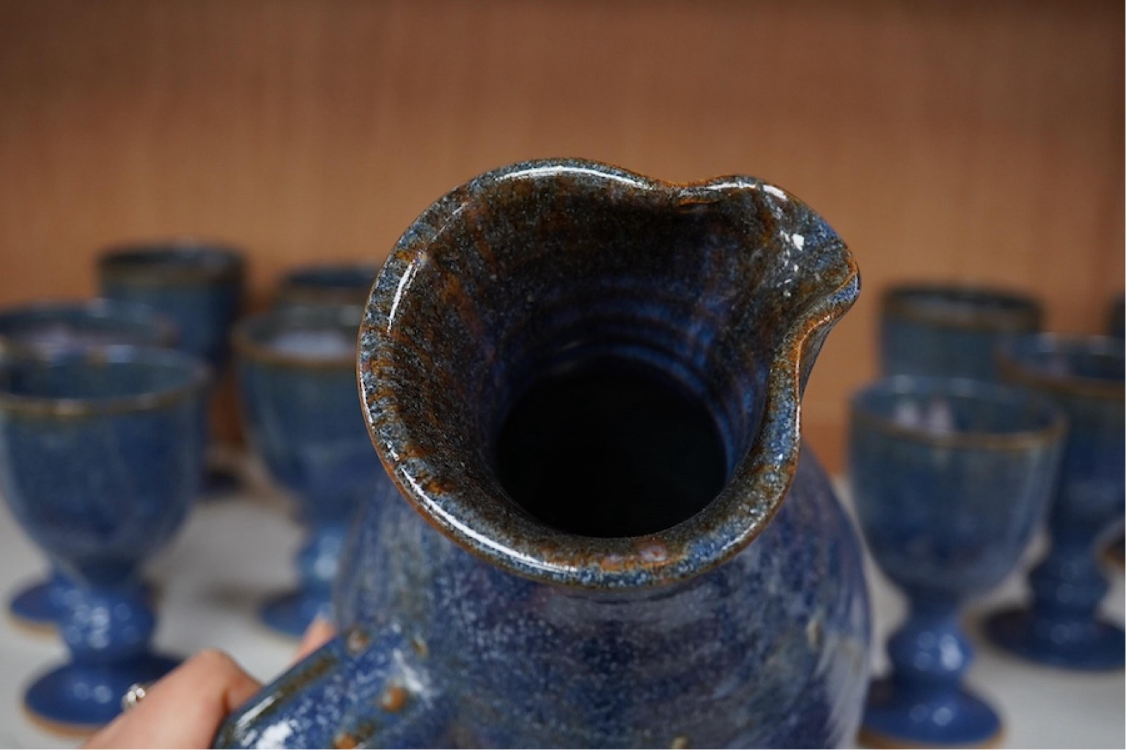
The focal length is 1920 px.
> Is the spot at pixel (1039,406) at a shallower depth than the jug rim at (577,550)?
No.
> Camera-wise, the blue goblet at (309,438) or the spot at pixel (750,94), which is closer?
The blue goblet at (309,438).
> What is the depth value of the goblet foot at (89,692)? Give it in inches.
28.7 in.
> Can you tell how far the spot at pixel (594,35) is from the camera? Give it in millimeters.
947 mm.
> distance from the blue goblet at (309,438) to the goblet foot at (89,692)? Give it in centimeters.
13.2 cm.
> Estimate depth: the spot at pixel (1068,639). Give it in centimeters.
80.6 cm.
